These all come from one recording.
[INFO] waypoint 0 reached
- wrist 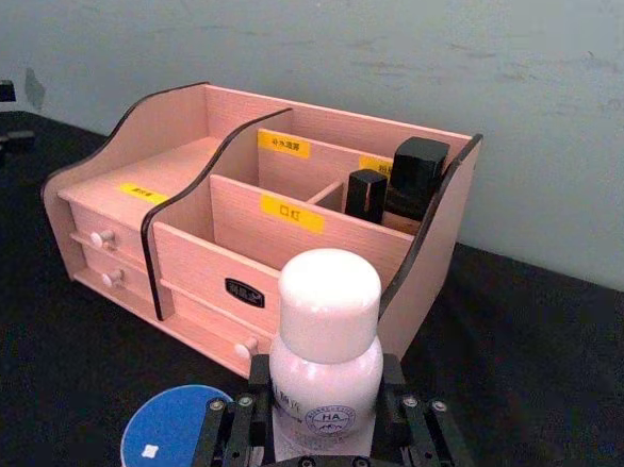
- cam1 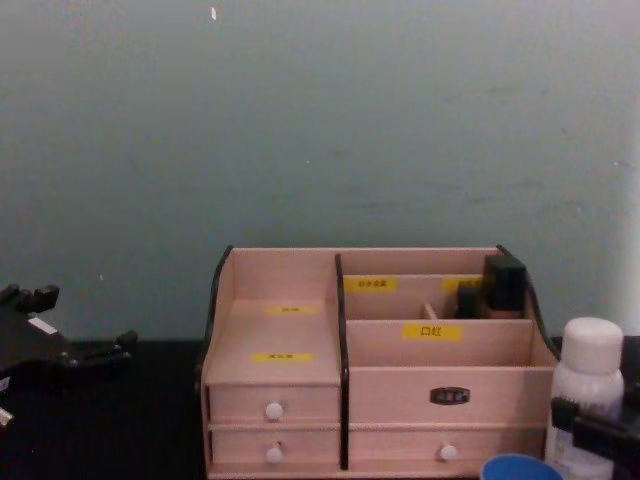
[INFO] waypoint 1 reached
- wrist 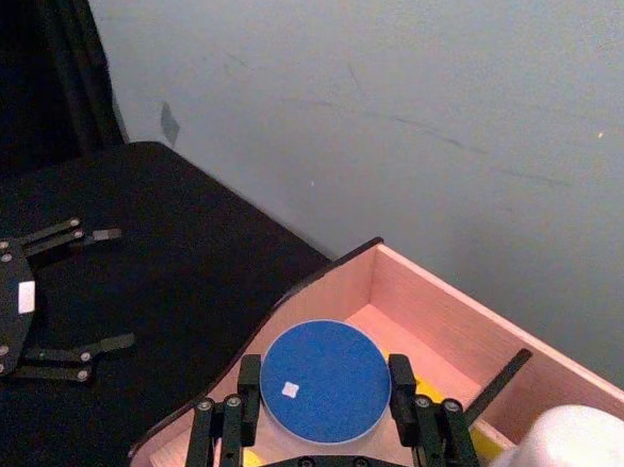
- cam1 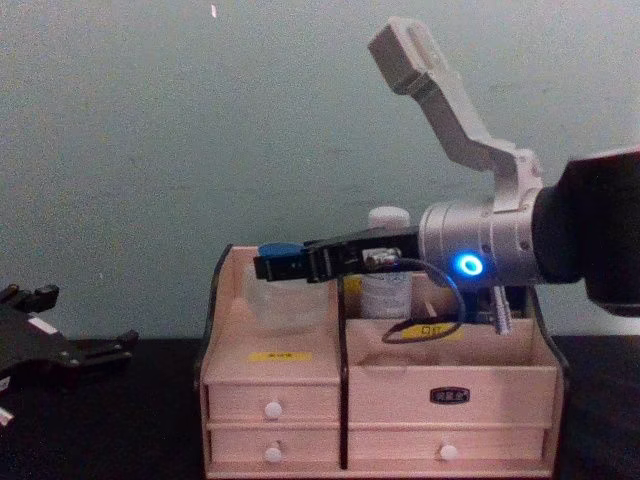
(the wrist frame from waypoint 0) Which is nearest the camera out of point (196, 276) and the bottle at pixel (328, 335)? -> bottle at pixel (328, 335)
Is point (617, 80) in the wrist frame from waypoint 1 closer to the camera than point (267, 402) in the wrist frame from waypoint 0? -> no
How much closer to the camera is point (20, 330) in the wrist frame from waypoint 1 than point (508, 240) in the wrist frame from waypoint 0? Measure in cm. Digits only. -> 20.4
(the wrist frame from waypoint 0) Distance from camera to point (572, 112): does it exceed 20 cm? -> yes
